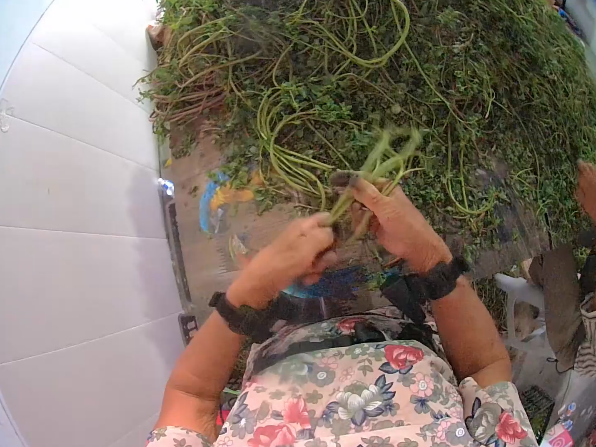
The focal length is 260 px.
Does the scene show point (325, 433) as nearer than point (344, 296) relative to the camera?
Yes

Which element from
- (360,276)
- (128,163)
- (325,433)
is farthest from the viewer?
(128,163)

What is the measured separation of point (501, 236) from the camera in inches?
13.28

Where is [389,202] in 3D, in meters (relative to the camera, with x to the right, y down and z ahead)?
(0.097, -0.023, 0.259)

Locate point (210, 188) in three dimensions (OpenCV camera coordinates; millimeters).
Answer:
(-155, -62, 433)

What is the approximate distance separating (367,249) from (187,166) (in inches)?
13.92

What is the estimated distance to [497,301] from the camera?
0.913 metres

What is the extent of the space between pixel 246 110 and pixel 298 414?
0.457 metres

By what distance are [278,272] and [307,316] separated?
0.159 m

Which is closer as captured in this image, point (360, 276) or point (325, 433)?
point (325, 433)

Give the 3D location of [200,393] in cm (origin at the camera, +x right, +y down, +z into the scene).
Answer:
(-11.7, 20.7, 24.4)

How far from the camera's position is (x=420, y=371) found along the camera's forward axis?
0.645ft

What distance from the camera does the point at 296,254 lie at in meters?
0.262

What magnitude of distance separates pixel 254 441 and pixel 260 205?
0.333 meters

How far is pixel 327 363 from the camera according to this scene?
0.248 meters

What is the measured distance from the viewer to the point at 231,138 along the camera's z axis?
0.431 m

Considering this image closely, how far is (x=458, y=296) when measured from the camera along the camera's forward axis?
0.795 feet

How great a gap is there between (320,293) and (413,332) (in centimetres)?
15.6

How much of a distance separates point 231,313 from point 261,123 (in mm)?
295

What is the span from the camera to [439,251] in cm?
25.2

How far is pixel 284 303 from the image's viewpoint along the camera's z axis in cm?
39.2

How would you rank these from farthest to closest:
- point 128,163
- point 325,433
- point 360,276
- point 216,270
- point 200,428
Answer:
1. point 128,163
2. point 216,270
3. point 360,276
4. point 200,428
5. point 325,433

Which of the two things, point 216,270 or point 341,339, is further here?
point 216,270
